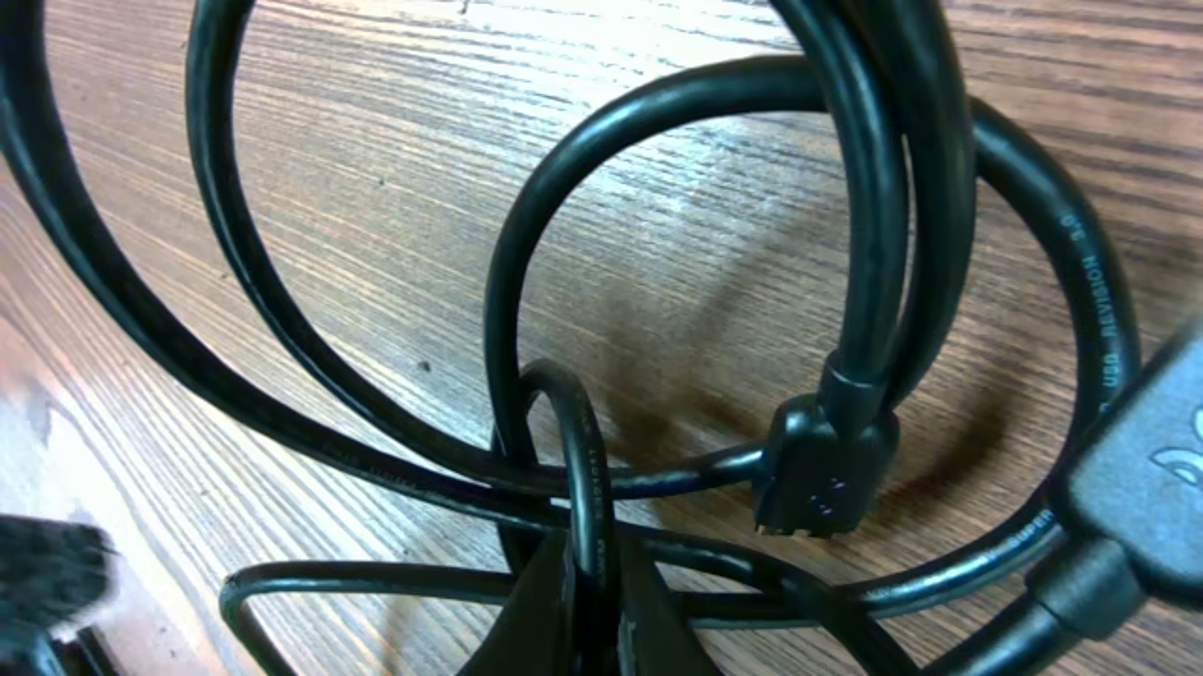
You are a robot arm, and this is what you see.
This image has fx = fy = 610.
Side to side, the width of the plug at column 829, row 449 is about 16 millimeters.
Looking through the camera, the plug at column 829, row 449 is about 80 millimeters away.
